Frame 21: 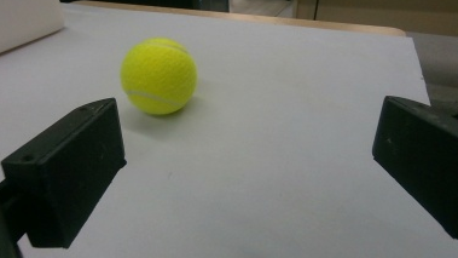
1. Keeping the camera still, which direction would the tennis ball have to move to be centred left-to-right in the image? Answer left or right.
right
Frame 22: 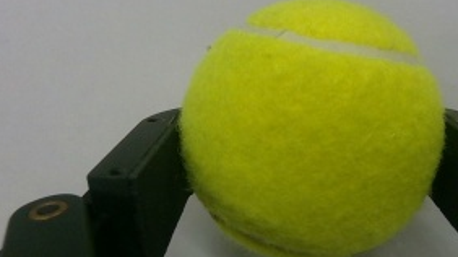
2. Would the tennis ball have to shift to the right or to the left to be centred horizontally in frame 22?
left
